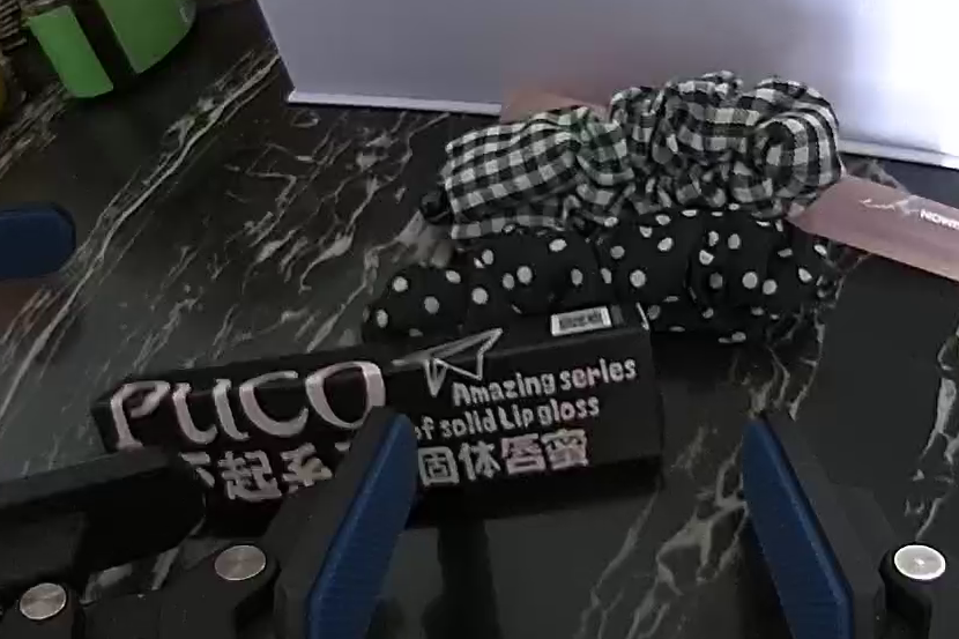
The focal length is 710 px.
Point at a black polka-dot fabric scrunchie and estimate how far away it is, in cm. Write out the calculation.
Pixel: (731, 275)
Edges: (398, 271), (828, 277)
Apparent size = √((828 - 398)² + (277 - 271)²) = 430 px
True size ≈ 9.0 cm
Depth = focal length · true size / apparent size = 710 · 9.0 / 430 = 14.9 cm
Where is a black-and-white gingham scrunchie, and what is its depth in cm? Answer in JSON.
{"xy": [712, 140], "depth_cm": 14.1}
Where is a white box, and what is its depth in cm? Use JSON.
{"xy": [905, 5], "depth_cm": 14.7}
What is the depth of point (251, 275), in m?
0.179
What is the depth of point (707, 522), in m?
0.126
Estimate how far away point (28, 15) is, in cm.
21.6
